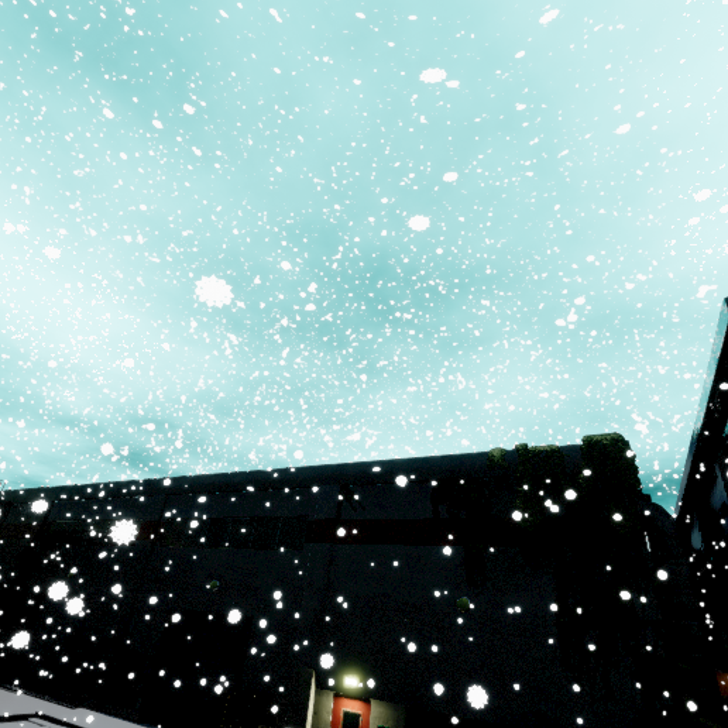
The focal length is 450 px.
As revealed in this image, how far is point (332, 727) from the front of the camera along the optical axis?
14.5 m

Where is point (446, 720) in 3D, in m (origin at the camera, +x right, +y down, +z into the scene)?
(2.54, 11.18, 13.36)

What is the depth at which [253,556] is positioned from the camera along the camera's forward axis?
19544 mm

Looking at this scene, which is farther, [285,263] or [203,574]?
[203,574]

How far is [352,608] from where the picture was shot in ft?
53.7

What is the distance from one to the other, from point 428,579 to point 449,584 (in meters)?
0.79

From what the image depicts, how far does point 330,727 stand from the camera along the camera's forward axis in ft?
47.8

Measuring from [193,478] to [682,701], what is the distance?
2140cm

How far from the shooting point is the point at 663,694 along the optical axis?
11.4 m

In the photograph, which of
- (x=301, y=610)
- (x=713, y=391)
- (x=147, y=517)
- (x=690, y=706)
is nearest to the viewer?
(x=690, y=706)

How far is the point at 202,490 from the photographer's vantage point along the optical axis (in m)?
22.9

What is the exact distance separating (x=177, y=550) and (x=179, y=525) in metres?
1.38

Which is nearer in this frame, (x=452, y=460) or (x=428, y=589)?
(x=428, y=589)

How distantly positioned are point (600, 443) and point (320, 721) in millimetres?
13592

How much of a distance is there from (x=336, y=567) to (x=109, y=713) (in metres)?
12.6

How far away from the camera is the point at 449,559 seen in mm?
15804

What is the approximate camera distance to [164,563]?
71.1 ft

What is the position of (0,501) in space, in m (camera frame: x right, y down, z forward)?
(-16.46, 6.34, 19.44)

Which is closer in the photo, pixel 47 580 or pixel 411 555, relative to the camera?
pixel 411 555

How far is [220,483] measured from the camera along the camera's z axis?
2252cm

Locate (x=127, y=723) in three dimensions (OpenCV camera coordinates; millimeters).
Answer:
(-9928, 15135, 17513)

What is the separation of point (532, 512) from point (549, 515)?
0.61 m

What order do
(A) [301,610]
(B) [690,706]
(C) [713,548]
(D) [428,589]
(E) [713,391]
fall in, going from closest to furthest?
1. (B) [690,706]
2. (D) [428,589]
3. (A) [301,610]
4. (E) [713,391]
5. (C) [713,548]
